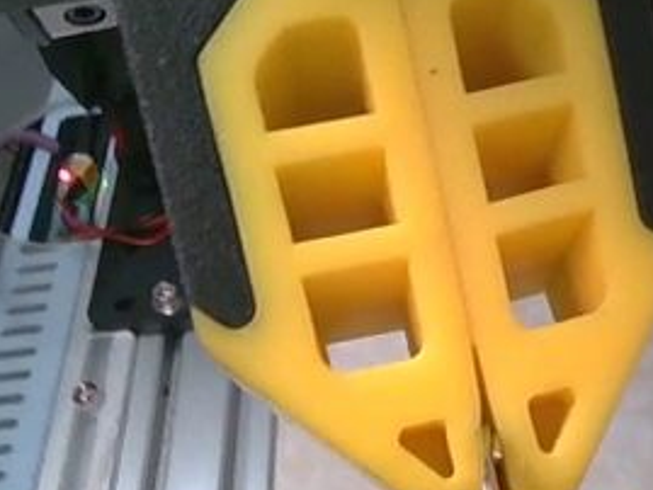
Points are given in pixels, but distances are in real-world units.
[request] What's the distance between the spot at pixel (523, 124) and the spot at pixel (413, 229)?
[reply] ~0.6 in
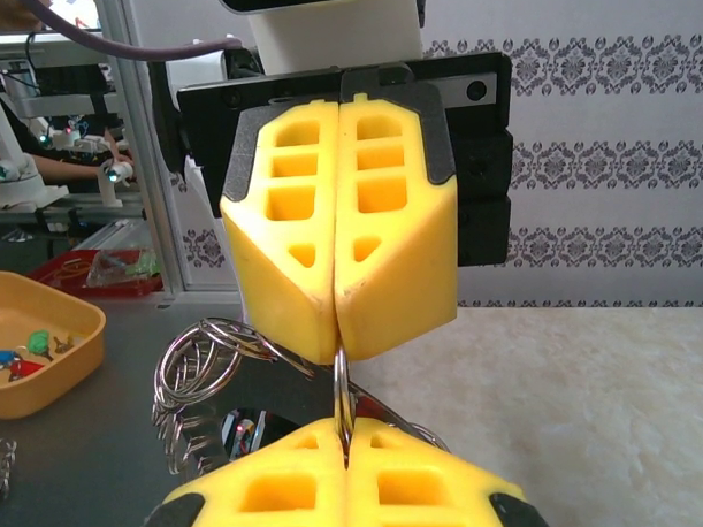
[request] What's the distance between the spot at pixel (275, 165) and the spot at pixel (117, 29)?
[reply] ~24.8 in
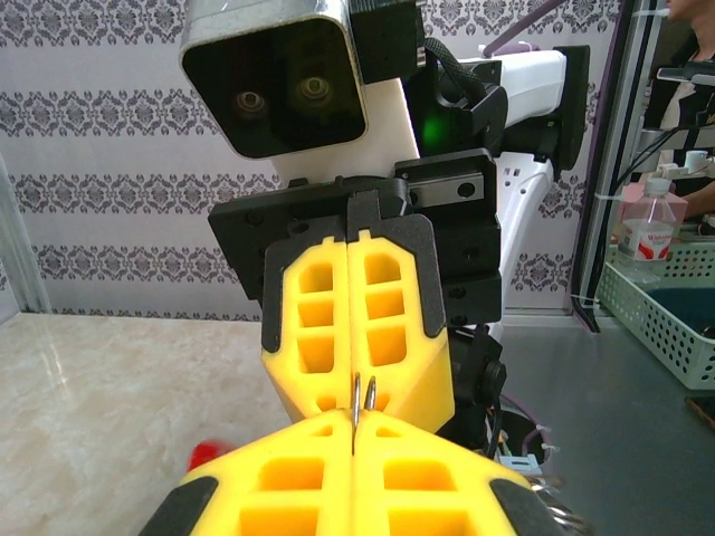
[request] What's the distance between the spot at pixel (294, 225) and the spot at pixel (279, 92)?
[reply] ~1.8 in
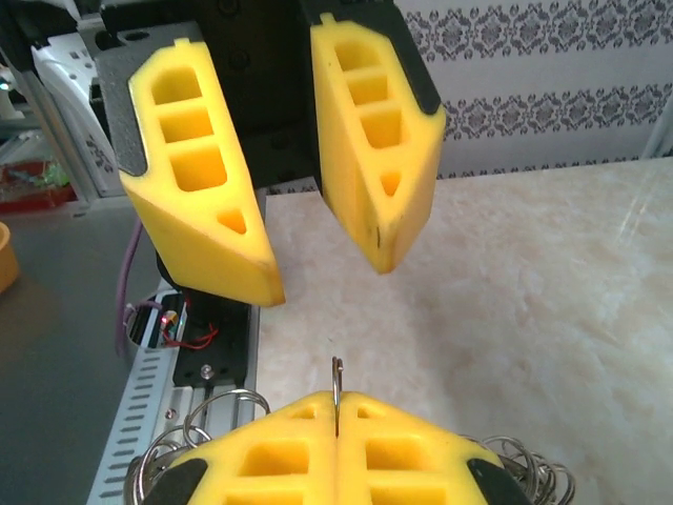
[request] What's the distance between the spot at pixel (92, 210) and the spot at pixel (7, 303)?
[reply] ~8.1 in
